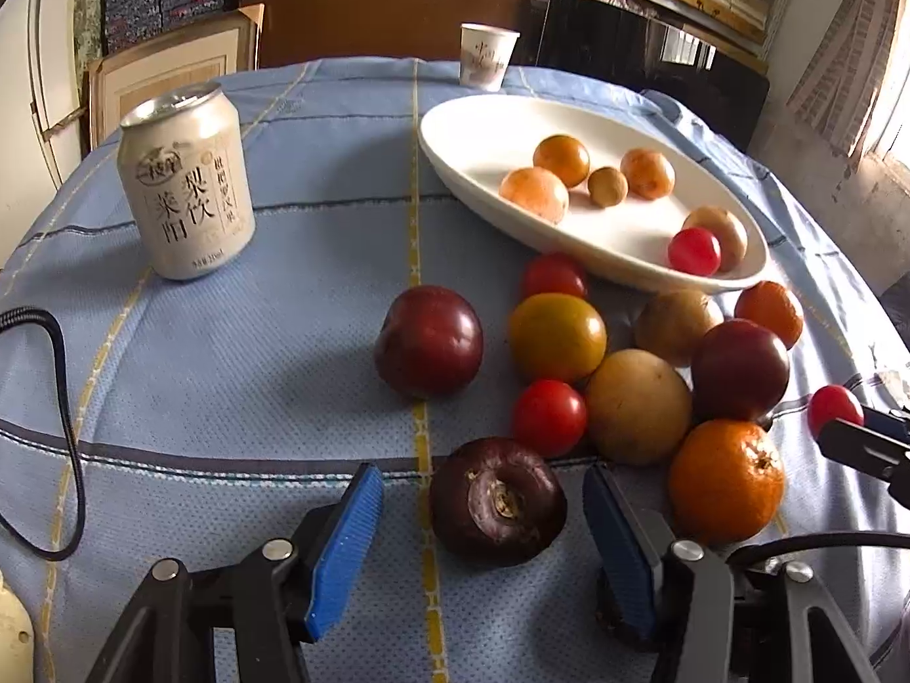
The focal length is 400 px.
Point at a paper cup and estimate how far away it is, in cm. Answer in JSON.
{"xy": [485, 46], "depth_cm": 36.4}
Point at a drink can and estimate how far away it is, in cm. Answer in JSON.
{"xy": [183, 173], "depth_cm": 12.0}
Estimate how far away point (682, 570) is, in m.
0.069
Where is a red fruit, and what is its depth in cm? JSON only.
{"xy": [430, 339], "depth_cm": 12.9}
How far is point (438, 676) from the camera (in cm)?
9.2
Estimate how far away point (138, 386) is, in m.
0.126
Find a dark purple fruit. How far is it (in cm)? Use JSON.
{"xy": [496, 500], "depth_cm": 11.3}
